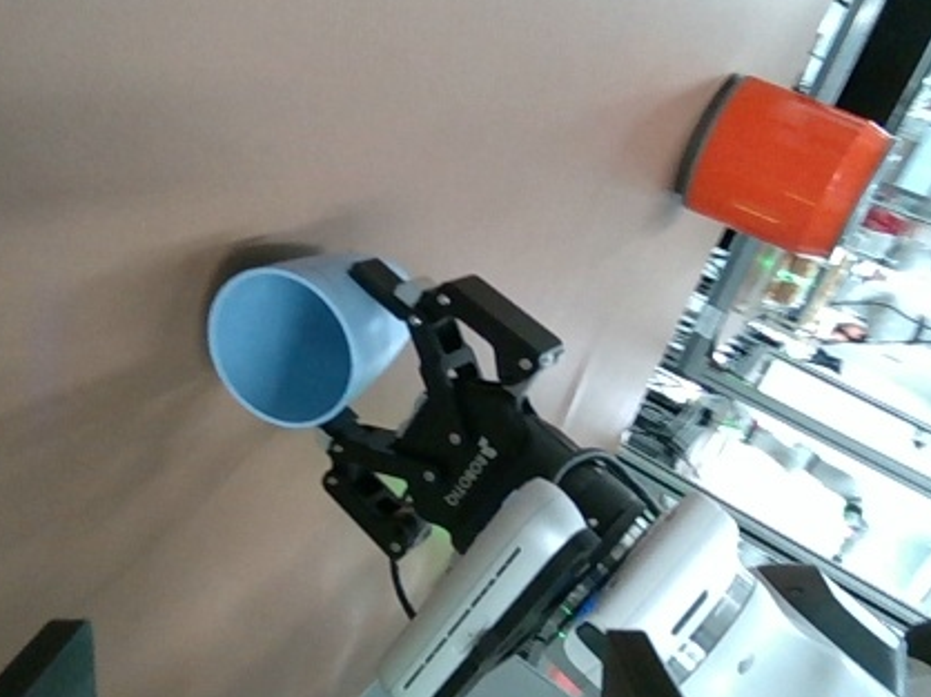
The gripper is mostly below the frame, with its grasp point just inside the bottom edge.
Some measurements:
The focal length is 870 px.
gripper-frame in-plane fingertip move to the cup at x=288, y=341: left: 0.051 meters, then up: 0.041 meters
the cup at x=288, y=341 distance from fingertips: 0.302 meters
